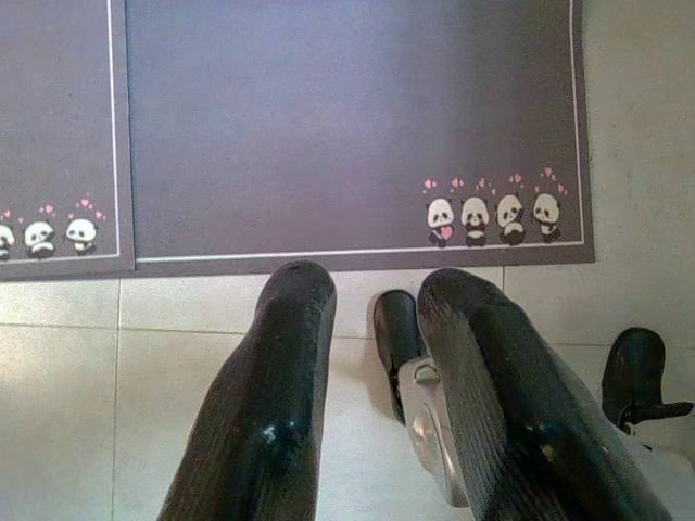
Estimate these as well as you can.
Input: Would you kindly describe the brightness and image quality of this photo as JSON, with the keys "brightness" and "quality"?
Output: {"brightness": "well lit", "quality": "slightly grainy"}
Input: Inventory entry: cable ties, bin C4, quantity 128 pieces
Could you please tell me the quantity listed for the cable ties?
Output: 128 pieces
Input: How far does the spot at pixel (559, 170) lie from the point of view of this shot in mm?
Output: 631
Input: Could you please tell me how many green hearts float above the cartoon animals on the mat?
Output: The hearts above the cartoon animals are actually pink, not green.
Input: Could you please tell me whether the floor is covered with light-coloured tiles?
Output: Yes, the floor has light-coloured tiles.
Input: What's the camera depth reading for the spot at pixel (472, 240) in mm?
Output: 634
